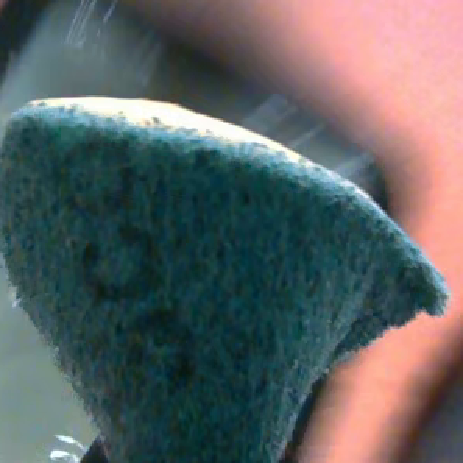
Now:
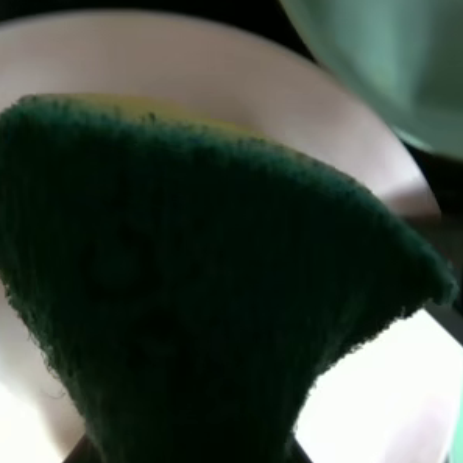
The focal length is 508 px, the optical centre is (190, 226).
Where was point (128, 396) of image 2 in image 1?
on the gripper
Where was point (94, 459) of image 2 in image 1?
on the gripper
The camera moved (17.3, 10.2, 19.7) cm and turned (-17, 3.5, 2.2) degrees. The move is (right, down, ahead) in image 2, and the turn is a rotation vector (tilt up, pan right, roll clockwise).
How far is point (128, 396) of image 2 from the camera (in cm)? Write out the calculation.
Match in image 1: it moves with the camera, so can't triangulate
Estimated depth ≈ 5.5 cm
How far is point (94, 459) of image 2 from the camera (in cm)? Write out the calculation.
Match in image 1: it moves with the camera, so can't triangulate
Estimated depth ≈ 6.3 cm
